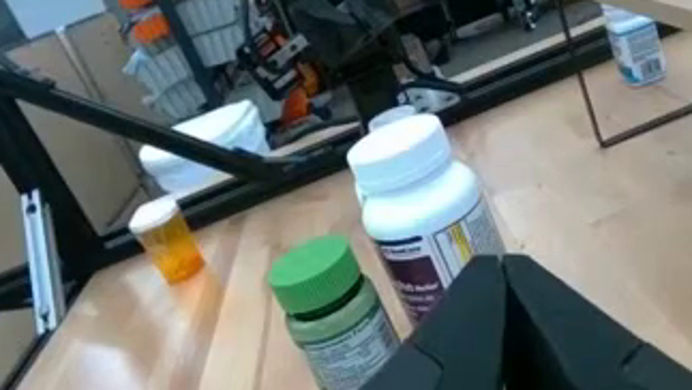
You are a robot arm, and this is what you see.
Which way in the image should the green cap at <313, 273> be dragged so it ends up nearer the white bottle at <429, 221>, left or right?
right
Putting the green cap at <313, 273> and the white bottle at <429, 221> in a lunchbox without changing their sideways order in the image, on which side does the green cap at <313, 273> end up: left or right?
left
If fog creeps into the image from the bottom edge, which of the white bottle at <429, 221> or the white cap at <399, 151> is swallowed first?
the white bottle
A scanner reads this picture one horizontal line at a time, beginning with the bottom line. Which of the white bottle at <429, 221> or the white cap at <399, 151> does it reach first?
the white bottle
